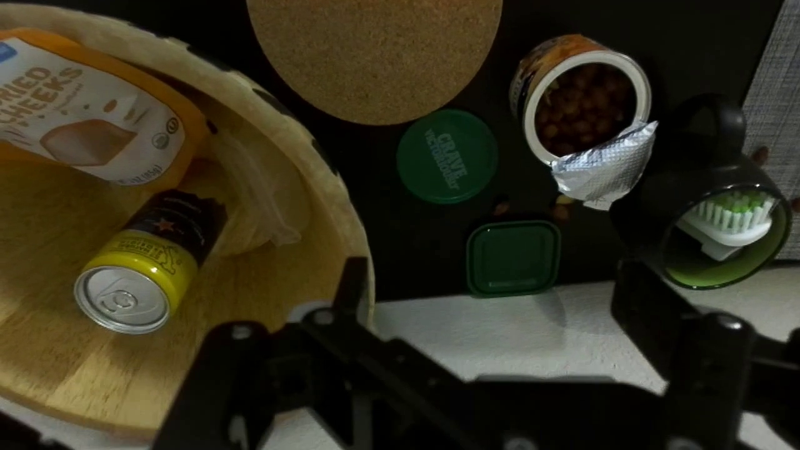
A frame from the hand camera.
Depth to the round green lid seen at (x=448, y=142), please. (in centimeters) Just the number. 38.9
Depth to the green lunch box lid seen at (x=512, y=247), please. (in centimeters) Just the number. 44.7
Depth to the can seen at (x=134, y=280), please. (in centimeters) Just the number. 27.3
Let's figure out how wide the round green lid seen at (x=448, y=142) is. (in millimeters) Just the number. 86
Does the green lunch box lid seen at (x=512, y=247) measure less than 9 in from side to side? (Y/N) Y
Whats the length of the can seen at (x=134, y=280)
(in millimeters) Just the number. 101
